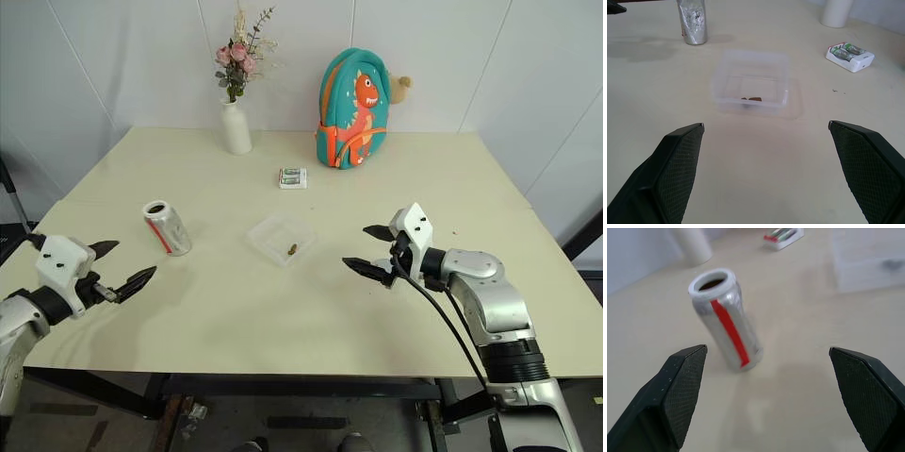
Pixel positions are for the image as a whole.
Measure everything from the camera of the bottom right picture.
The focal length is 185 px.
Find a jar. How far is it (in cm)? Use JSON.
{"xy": [725, 316], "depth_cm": 15.6}
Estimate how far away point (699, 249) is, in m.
0.49
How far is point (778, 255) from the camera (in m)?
0.39
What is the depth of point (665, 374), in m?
0.07
